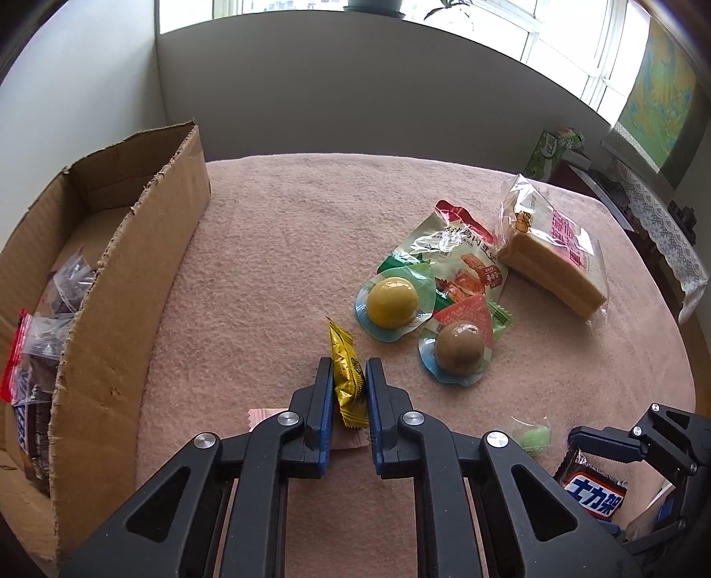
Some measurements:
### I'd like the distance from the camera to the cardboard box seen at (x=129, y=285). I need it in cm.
8.7

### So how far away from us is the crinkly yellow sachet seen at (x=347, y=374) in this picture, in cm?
10.8

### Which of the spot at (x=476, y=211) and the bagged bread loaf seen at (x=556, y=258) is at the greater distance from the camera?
spot at (x=476, y=211)

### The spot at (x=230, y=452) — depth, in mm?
66

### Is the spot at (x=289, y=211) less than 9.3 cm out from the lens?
No.

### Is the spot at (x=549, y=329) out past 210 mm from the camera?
No.

